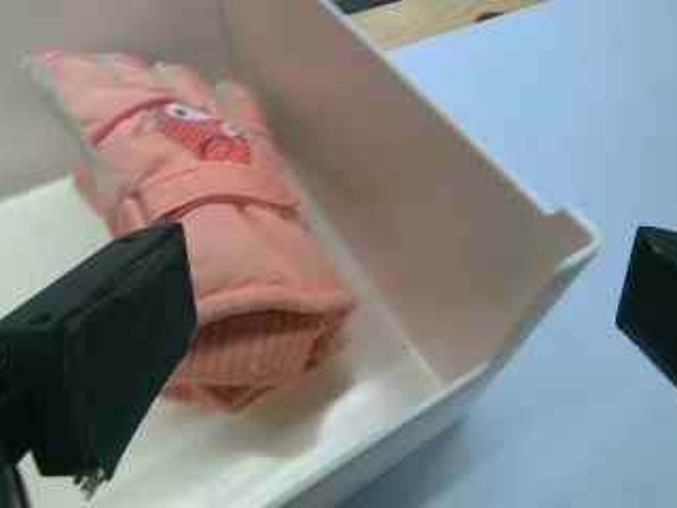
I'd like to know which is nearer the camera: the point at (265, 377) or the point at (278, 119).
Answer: point at (265, 377)
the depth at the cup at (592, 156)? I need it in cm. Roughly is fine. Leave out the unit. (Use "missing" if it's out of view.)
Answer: missing
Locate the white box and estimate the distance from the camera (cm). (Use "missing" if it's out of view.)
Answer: (479, 255), 15 centimeters
